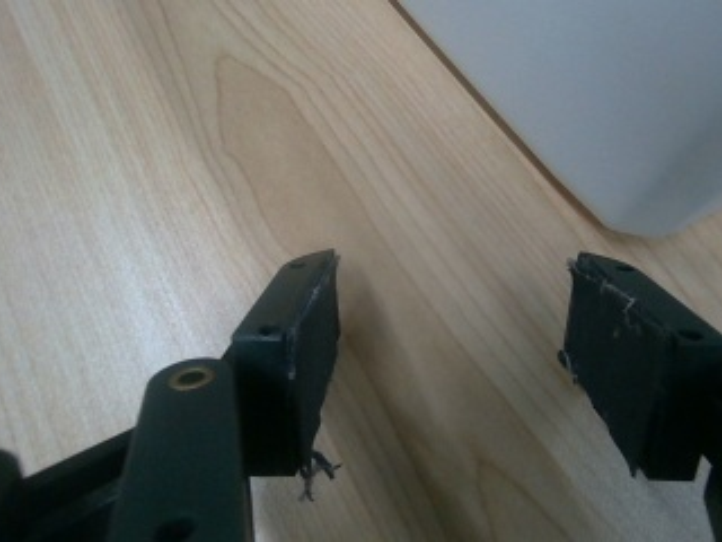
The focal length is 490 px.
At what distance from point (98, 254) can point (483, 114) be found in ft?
0.341

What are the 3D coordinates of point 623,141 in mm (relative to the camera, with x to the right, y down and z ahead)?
(50, -25, 89)

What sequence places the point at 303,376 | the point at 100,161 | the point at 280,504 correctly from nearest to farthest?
the point at 303,376, the point at 280,504, the point at 100,161

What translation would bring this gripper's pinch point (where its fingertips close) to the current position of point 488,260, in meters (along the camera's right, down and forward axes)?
(0.011, -0.011, 0.004)

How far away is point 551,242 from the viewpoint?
11.5 cm

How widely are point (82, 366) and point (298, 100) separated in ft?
0.277

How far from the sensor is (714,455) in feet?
0.205

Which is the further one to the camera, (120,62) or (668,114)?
(120,62)

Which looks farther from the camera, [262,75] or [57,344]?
[262,75]

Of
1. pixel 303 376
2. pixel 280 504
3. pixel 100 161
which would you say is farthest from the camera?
pixel 100 161

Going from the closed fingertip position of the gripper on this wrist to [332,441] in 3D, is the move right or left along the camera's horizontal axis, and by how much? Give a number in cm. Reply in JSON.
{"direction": "left", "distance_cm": 2.5}

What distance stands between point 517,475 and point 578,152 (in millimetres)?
70

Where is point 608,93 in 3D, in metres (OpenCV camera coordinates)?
(0.046, -0.033, 0.087)

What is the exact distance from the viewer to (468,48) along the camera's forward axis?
0.121 meters

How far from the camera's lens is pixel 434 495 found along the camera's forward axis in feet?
0.318

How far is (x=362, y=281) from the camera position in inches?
4.55

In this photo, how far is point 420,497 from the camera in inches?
3.83

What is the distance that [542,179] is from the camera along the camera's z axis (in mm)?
122

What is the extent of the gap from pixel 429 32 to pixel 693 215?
8.3 cm

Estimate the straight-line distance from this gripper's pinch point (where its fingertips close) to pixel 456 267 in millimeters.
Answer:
11

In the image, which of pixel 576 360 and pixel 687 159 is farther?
pixel 576 360

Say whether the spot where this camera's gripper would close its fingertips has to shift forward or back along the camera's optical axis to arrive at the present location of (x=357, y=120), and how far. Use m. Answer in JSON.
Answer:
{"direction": "forward", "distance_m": 0.021}

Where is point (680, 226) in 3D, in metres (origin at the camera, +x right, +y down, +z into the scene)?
(0.071, -0.010, 0.102)

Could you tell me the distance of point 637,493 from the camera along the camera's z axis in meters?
0.093

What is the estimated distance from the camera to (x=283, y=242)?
121 mm

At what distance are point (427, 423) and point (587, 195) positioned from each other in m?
0.063

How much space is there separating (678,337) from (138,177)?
12.5cm
